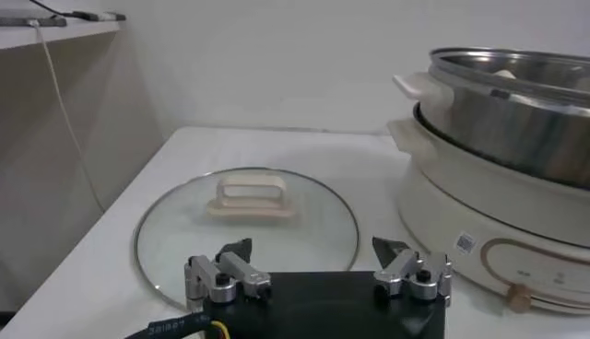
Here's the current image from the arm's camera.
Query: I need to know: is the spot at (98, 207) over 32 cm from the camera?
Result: Yes.
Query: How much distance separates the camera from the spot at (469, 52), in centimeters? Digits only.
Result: 43.1
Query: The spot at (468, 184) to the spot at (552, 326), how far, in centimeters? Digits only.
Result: 16.0
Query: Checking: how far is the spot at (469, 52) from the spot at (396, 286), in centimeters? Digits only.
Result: 41.0
